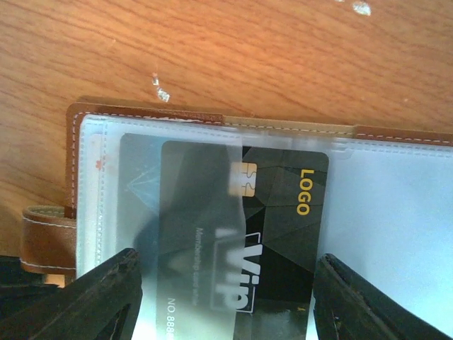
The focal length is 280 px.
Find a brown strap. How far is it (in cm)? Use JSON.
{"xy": [47, 247], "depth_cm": 10.0}
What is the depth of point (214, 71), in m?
0.097
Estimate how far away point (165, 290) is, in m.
0.095
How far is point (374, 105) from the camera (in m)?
0.093
